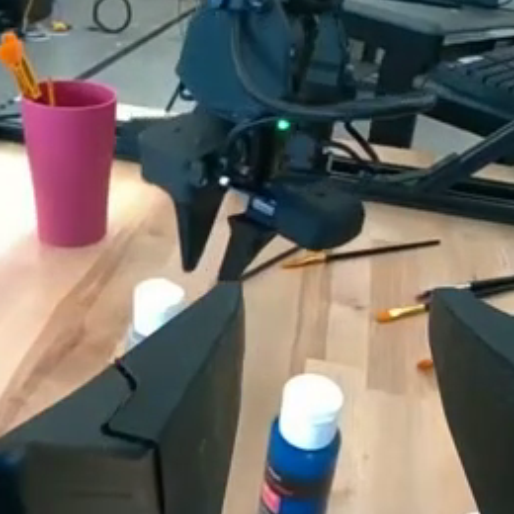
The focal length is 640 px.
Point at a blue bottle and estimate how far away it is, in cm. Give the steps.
Pixel: (299, 461)
Endpoints: (265, 458), (335, 468)
Size in the image = √((335 - 265)² + (468 - 458)²) = 71 px
True size ≈ 3.3 cm
Distance = focal length × true size / size in the image = 640 × 3.3 / 71 = 29.7 cm
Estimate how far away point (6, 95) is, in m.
3.202
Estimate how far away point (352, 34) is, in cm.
103.1
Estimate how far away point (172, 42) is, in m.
4.312
